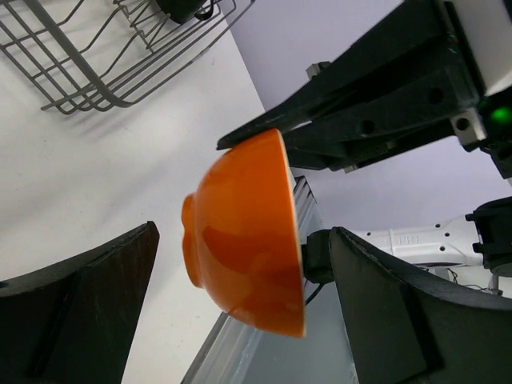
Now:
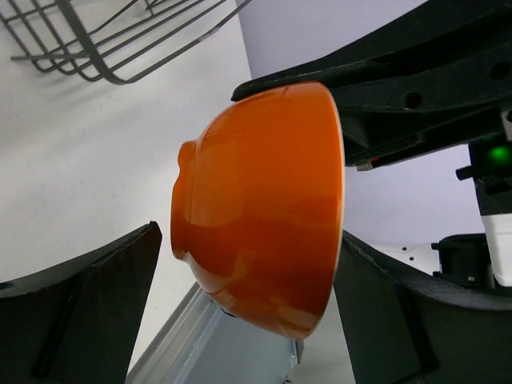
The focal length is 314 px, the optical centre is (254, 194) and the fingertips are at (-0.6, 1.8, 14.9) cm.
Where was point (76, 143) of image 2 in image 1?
[103, 171]
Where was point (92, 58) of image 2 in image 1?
[104, 94]
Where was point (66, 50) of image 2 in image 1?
[84, 95]
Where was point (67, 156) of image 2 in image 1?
[97, 183]
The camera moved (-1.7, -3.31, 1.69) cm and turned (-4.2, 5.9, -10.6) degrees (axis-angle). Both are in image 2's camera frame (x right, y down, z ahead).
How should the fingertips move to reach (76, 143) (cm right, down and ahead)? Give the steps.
Match in image 1: (103, 171)
Lens distortion: small
With the camera's turn undone = (103, 171) rotated by (4.2, -5.9, 10.6) degrees = (69, 113)
Shift in y = 113 − 143 = -30 px
Pixels from centre = 113 − 194 = -81 px
Depth = (focal length × move down − pixels from centre × move ahead) / shift = (314 × (-3.31) − (-81) × 1.69) / (-30) = (-1039.34 − (-136.89)) / (-30) = -902.45 / (-30) = 30.1 cm
Right of the camera ≈ -17.3 cm
Down from the camera ≈ -4.9 cm
From the fingertips = (right, down, depth) − fingertips = (-17.3, -4.9, 30.1) − (-0.6, 1.8, 14.9) = (-16.7, -6.7, 15.2) cm
Is that point where the fingertips would close? no
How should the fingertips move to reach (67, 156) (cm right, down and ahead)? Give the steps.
Match in image 1: (97, 183)
Lens distortion: small
With the camera's turn undone = (97, 183) rotated by (4.2, -5.9, 10.6) degrees = (60, 125)
Shift in y = 125 − 156 = -31 px
Pixels from centre = 125 − 194 = -69 px
Depth = (focal length × move down − pixels from centre × move ahead) / shift = (314 × (-3.31) − (-69) × 1.69) / (-31) = (-1039.34 − (-116.61)) / (-31) = -922.73 / (-31) = 29.8 cm
Right of the camera ≈ -18.0 cm
Down from the camera ≈ -3.6 cm
From the fingertips = (right, down, depth) − fingertips = (-18.0, -3.6, 29.8) − (-0.6, 1.8, 14.9) = (-17.4, -5.4, 14.9) cm
Is that point where the fingertips would close? no
